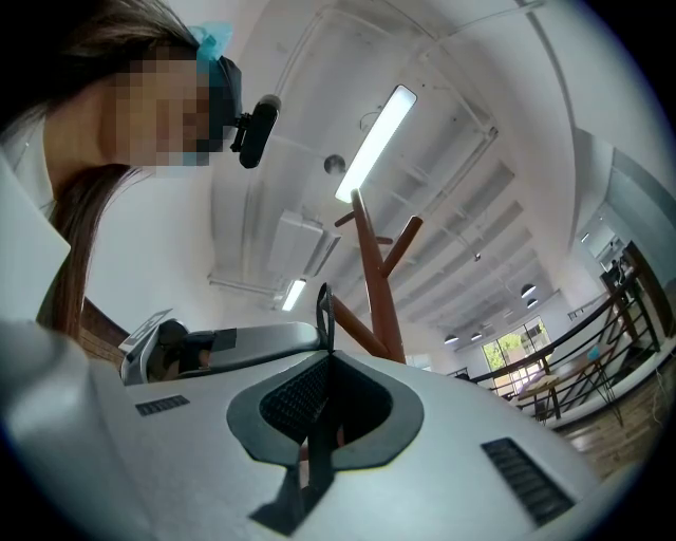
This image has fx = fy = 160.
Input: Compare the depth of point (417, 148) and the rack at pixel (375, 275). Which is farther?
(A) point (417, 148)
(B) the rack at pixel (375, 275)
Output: (A)
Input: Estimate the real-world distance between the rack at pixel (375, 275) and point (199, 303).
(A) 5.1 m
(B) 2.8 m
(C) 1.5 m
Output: (B)
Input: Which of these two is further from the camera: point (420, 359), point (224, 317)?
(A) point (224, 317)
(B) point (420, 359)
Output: (B)
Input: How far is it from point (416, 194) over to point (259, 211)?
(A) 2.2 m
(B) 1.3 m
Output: (A)
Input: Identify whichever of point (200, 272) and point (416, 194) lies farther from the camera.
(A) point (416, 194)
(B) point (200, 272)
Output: (A)
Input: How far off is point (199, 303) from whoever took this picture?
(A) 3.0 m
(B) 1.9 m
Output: (B)
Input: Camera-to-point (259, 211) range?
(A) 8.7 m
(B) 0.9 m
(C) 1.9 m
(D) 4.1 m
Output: (C)
